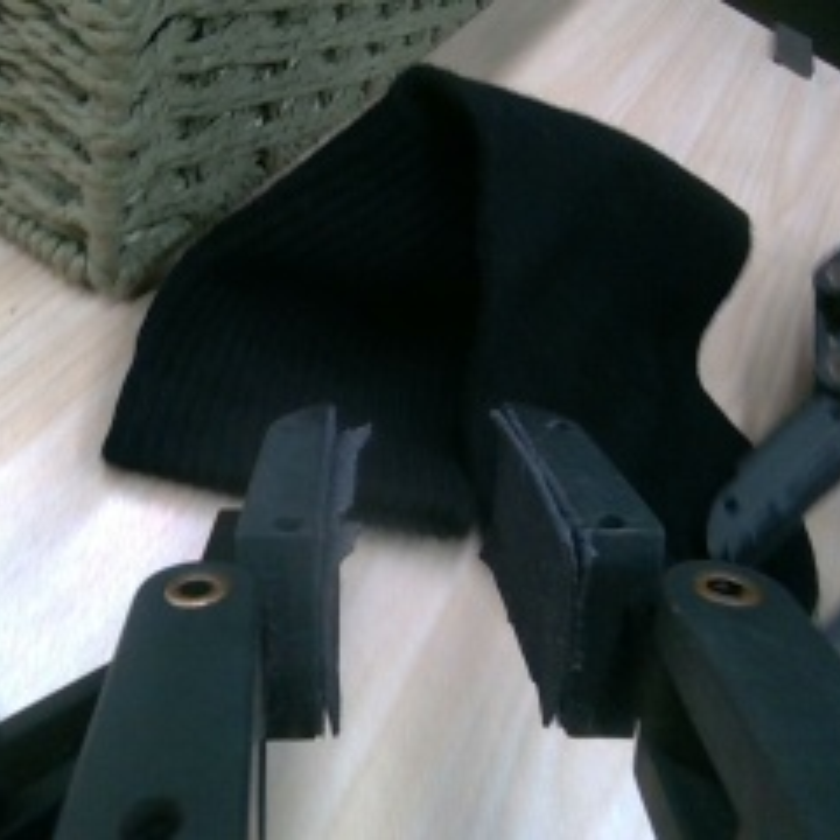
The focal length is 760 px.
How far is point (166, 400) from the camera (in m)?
0.14
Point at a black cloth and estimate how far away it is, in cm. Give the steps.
Pixel: (488, 260)
Edges: (408, 527), (505, 93)
Size in the image = sqrt((505 - 408)**2 + (527 - 93)**2) = 445 px
Real size ~ 8.6 cm
Distance = focal length * real size / size in the image = 760 * 8.6 / 445 = 14.7 cm
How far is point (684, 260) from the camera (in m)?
0.17
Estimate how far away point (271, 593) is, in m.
0.07
